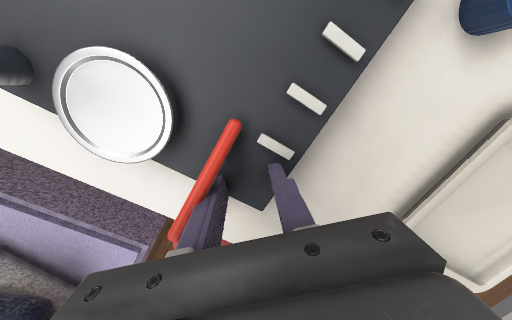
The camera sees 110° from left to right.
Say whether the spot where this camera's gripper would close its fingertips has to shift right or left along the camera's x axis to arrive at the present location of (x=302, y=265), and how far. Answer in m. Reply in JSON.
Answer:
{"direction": "right", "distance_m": 0.020}

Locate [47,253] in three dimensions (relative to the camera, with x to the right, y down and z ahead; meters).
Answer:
(-0.785, 0.352, 0.677)

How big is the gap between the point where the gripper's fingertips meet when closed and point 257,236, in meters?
0.090

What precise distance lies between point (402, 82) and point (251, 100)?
0.432ft

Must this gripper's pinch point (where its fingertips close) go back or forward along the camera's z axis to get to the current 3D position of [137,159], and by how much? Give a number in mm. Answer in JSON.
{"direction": "back", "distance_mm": 26}

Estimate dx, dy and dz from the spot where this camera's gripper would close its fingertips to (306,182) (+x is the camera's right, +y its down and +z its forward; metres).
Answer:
(0.058, 0.006, 0.032)

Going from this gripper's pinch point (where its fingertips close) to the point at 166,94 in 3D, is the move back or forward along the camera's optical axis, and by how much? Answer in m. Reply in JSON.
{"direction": "back", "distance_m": 0.040}

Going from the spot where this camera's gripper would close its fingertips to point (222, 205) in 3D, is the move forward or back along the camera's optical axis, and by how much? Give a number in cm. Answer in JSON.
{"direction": "back", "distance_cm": 2.3}

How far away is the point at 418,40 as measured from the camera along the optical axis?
142 millimetres

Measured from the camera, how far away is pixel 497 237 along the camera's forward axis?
21.8 cm

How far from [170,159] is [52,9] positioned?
0.109 meters

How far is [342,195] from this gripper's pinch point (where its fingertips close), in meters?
0.108

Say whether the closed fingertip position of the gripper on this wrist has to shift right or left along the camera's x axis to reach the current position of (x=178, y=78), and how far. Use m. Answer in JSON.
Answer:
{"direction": "left", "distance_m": 0.046}

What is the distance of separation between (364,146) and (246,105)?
12.1 centimetres

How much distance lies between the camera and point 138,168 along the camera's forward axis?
0.561ft

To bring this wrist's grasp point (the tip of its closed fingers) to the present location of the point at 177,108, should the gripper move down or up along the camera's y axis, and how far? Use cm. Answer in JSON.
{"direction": "up", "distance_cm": 5.4}

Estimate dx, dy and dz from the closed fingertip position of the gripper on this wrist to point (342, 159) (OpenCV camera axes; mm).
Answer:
(92, -17, 24)

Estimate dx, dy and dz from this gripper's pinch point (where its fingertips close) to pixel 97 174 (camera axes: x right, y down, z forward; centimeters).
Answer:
(-14.4, -0.3, 2.0)

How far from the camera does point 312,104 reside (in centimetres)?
12.6

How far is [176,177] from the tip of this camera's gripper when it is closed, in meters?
0.075
